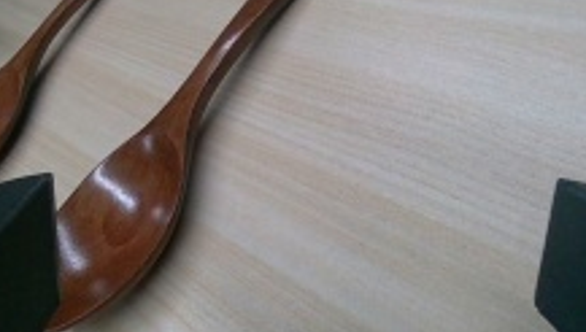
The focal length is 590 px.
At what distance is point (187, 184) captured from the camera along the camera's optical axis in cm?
16.8

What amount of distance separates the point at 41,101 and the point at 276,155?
11.7cm

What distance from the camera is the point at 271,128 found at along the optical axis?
0.166 metres

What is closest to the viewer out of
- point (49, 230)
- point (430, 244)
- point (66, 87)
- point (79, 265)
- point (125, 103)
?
point (49, 230)

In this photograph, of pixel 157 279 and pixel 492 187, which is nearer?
pixel 492 187

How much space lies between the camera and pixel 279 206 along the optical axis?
15.2 centimetres

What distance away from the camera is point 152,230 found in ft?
0.494

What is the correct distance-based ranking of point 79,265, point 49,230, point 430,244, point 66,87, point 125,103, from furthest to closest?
point 66,87
point 125,103
point 79,265
point 430,244
point 49,230

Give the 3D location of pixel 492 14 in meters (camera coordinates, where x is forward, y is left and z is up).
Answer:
(0.153, -0.050, 0.038)

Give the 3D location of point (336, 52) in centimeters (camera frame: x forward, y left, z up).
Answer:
(16.9, -1.2, 3.2)

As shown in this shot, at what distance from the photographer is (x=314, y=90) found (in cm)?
16.6

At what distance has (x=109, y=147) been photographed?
0.632ft

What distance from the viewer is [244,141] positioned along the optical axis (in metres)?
0.167

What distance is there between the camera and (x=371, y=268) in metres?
0.133

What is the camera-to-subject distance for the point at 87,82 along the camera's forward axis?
21.6 centimetres

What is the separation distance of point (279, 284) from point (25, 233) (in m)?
0.074

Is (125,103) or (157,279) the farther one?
(125,103)

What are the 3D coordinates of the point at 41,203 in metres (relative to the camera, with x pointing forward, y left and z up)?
(0.084, 0.037, -0.006)

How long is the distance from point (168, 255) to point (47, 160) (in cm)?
7.6

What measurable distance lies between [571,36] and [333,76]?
0.058 meters

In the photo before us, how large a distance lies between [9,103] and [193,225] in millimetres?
104

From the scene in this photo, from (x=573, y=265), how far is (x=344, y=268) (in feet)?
0.187

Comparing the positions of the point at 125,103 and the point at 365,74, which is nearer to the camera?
the point at 365,74
